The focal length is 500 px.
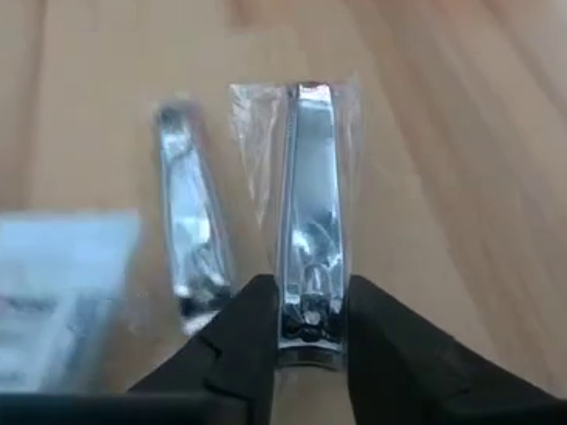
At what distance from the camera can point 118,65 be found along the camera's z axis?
17.5cm

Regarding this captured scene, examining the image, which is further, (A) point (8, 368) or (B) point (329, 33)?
(B) point (329, 33)

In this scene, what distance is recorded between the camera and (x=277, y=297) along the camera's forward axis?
96 millimetres

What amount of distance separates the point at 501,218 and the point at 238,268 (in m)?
0.071

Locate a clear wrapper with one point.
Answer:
(309,221)

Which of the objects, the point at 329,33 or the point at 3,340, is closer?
the point at 3,340

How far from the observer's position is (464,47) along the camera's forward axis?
6.71 inches

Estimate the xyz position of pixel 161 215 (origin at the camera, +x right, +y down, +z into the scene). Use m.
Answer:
(-0.034, 0.001, 0.139)

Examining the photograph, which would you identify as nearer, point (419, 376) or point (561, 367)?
point (419, 376)

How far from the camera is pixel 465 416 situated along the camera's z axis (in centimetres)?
5.5

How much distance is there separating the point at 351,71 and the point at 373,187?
0.047m

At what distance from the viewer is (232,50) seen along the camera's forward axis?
17.6 centimetres

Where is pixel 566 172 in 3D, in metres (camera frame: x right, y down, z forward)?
(0.079, -0.011, 0.141)

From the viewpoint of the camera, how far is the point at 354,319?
0.298 feet

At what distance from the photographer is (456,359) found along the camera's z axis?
0.069 metres

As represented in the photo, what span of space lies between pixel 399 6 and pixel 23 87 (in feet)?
0.452

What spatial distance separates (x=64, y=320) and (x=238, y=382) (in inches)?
2.16

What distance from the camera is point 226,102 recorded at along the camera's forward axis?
0.162 metres
